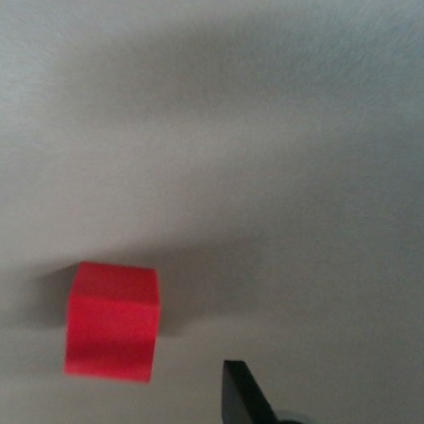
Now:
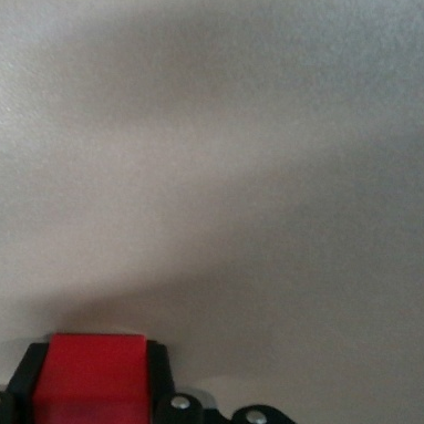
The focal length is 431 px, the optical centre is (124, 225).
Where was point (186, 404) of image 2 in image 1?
on the gripper
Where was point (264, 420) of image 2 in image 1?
on the gripper
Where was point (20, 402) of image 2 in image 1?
on the gripper
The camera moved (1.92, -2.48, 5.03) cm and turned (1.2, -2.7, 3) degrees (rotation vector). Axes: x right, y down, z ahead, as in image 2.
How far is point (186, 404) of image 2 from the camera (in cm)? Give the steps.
In image 1: it moves with the camera, so can't triangulate
Depth ≈ 11.6 cm
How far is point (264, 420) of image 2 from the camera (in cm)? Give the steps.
In image 1: it moves with the camera, so can't triangulate
Depth ≈ 10.7 cm
